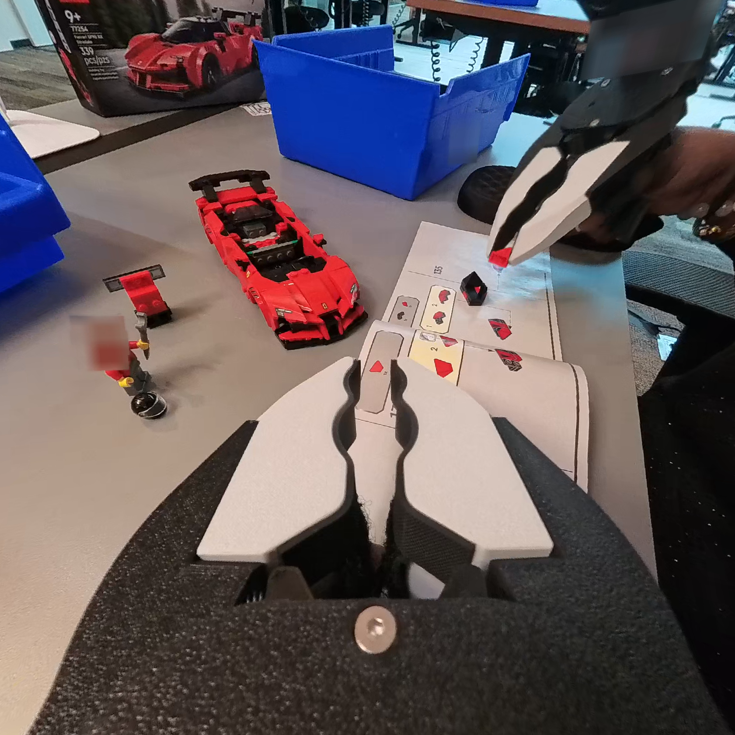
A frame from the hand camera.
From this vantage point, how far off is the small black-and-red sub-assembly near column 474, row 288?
Roughly 0.279 m.
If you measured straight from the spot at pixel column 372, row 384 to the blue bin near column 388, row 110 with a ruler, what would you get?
Roughly 0.287 m.
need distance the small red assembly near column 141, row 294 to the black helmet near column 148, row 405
Roughly 0.075 m.
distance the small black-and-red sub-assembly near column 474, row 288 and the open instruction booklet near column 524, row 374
Roughly 0.107 m.
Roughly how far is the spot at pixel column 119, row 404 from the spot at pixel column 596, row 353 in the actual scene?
Roughly 0.303 m.
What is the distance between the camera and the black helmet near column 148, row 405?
Roughly 0.188 m.
